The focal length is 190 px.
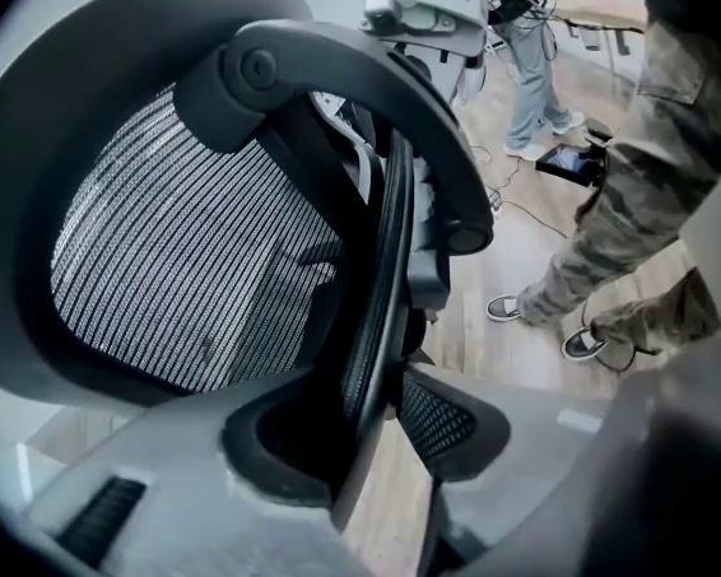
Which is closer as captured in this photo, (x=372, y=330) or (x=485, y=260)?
(x=372, y=330)

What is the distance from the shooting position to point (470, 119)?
4.033ft

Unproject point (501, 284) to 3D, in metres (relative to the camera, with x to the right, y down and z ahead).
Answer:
(0.662, -0.008, 0.787)

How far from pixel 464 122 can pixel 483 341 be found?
73.49 inches

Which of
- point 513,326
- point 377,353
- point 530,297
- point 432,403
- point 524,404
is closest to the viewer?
point 524,404

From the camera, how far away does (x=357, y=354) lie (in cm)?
9.7

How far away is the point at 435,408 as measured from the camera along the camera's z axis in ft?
0.245

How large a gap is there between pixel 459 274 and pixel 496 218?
38.8 centimetres

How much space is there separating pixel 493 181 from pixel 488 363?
1.054 meters

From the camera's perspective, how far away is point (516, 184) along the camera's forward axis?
2.761 ft

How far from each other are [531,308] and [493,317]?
0.660ft

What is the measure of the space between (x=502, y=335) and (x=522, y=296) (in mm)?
198

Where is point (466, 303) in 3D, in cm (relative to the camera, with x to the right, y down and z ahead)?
(52.2, 8.1, 87.7)

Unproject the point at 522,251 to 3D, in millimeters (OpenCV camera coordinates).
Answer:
(786, -166, 754)

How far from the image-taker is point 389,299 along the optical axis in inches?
3.94

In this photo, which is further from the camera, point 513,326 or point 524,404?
point 513,326

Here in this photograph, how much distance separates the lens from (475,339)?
79.1cm

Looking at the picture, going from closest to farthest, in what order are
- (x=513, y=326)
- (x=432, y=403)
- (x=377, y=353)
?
1. (x=432, y=403)
2. (x=377, y=353)
3. (x=513, y=326)

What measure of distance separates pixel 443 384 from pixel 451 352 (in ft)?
2.968

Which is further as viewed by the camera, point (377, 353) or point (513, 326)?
point (513, 326)

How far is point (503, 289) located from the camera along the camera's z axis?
0.771 meters

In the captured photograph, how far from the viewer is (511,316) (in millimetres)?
691

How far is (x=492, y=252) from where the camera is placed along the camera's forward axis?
0.861 metres
